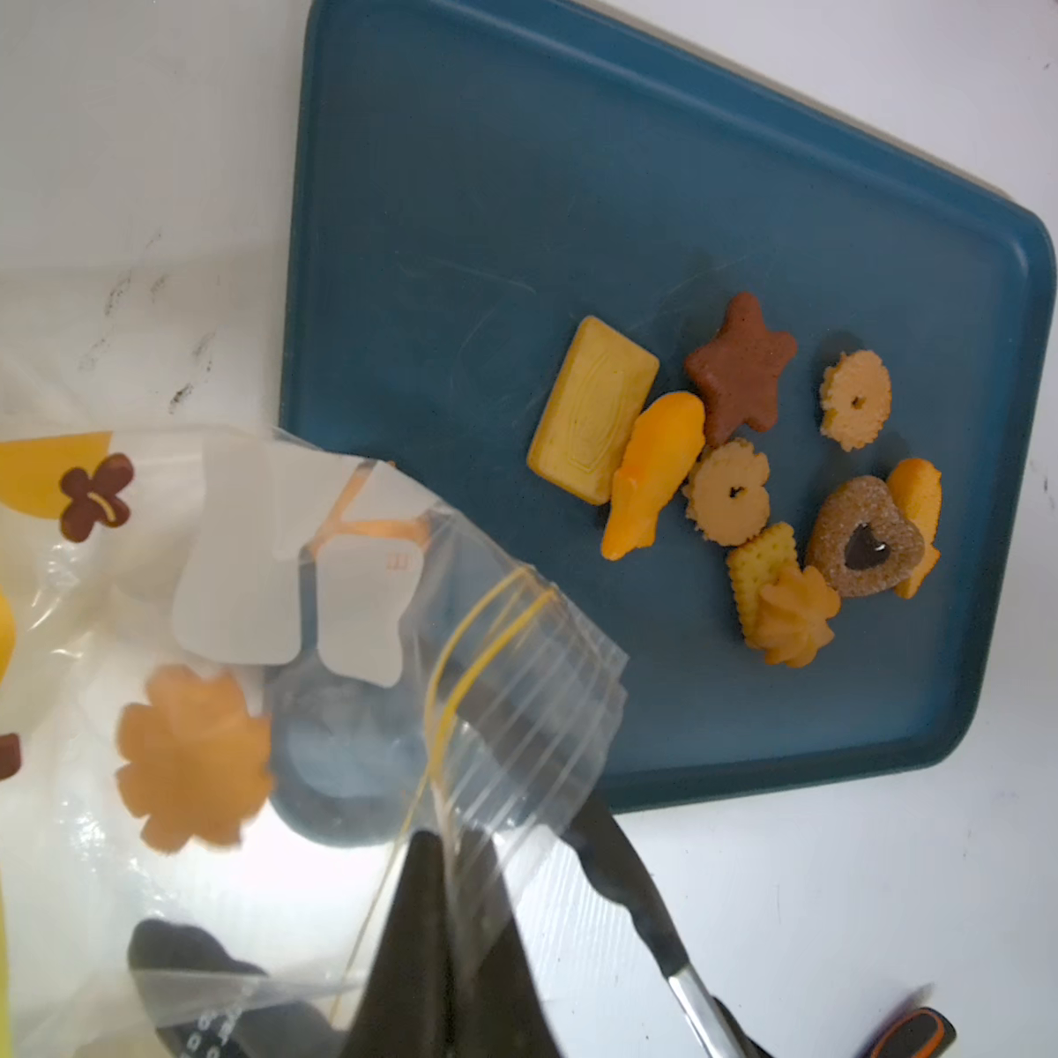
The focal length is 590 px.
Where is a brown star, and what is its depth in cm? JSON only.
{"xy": [733, 368], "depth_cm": 21.9}
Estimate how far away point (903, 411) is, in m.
0.28
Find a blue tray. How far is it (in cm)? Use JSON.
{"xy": [546, 174], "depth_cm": 20.4}
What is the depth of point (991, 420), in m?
0.31
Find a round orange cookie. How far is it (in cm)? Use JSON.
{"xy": [857, 380], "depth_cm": 25.5}
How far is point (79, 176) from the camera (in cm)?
16.0
